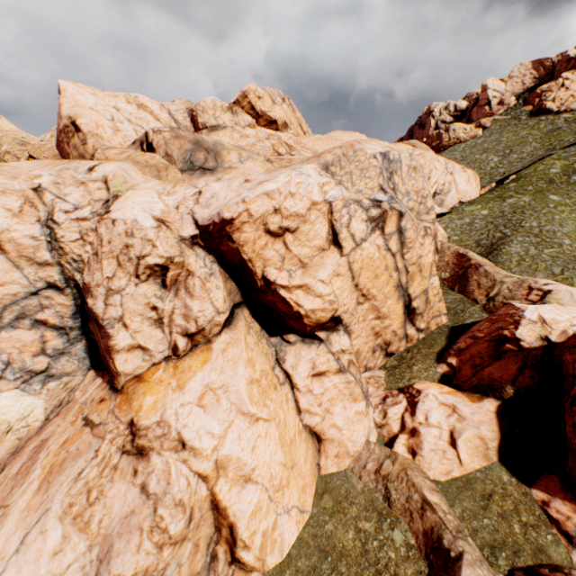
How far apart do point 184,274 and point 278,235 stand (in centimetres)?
570

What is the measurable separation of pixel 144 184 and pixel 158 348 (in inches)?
501

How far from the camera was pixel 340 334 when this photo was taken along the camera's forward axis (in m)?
18.0

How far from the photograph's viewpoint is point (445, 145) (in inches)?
2655

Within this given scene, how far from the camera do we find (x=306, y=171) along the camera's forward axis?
1850cm

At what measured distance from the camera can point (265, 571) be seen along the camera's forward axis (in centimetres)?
1222

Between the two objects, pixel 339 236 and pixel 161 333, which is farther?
pixel 339 236

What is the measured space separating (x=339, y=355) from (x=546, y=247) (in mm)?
24738

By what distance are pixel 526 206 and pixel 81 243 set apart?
4361 cm

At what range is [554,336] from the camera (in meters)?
17.5

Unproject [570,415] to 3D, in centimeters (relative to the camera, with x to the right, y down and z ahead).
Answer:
(1328, 599, 1355)

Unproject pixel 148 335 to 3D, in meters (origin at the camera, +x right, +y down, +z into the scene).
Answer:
(-7.80, 2.63, 16.05)

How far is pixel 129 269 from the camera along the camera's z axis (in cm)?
1580

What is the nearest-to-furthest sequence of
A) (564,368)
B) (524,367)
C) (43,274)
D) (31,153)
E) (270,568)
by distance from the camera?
(270,568) → (564,368) → (524,367) → (43,274) → (31,153)

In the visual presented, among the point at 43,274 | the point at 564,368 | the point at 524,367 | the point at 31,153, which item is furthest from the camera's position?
the point at 31,153

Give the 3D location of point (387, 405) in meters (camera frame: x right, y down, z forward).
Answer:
(6.08, 7.17, 17.59)

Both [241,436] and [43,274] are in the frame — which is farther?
[43,274]

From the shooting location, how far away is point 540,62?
68750 mm

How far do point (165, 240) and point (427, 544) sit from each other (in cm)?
1889

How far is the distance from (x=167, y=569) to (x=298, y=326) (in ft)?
38.5

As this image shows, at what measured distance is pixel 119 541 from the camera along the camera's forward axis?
10977 mm

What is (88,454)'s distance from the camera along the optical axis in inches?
518

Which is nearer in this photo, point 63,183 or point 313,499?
point 313,499
